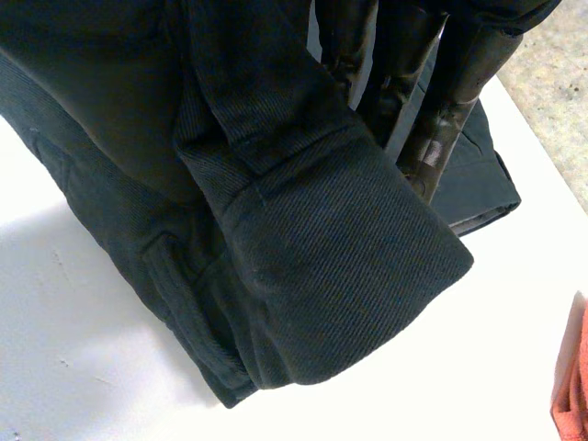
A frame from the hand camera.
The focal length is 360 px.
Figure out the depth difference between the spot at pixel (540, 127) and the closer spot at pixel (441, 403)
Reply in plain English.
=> That's about 38.6 centimetres.
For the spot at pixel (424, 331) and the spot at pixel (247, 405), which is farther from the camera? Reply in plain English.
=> The spot at pixel (424, 331) is farther.
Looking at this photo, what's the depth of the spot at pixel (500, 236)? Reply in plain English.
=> Roughly 35.2 centimetres.
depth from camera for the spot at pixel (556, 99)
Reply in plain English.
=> I'd estimate 57.6 centimetres.
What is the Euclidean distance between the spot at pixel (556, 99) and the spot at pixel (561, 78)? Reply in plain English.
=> 3.2 centimetres or so.
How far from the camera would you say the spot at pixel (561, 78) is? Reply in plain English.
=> Its depth is about 56.4 centimetres.
